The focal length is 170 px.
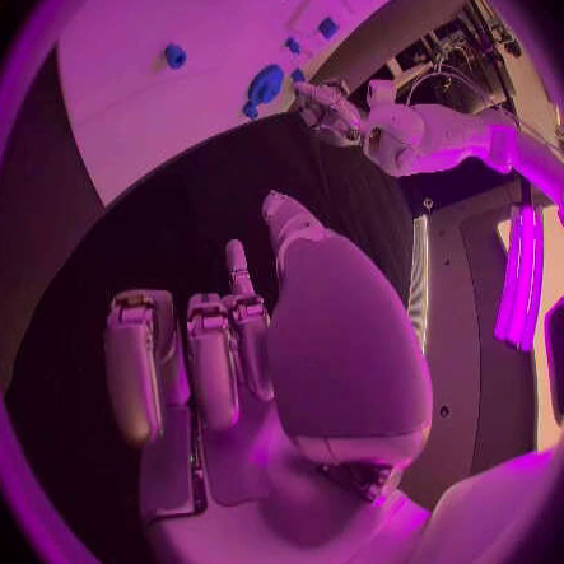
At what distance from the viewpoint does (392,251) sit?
136.4 cm

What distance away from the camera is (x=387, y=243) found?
130.9 centimetres

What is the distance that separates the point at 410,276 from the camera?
5.301ft

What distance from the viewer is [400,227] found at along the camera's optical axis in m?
1.628

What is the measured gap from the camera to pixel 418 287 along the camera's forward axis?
1.499 meters

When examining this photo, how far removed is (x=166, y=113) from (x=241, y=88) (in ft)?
0.354

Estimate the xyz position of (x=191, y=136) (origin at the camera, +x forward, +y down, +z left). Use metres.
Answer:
(0.181, -0.156, 0.123)

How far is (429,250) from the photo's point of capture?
167.2 centimetres

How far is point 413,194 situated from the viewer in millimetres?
2117

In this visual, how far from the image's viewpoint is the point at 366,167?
131.2 cm

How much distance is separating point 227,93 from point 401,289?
1.736 meters

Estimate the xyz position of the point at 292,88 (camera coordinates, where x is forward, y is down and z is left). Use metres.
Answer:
(0.249, -0.298, -0.019)

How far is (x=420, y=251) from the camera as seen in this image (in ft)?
5.743

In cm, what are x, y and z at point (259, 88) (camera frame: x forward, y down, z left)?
(17.7, -21.4, 3.3)

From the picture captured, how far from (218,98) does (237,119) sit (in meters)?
0.079

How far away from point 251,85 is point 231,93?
33 mm
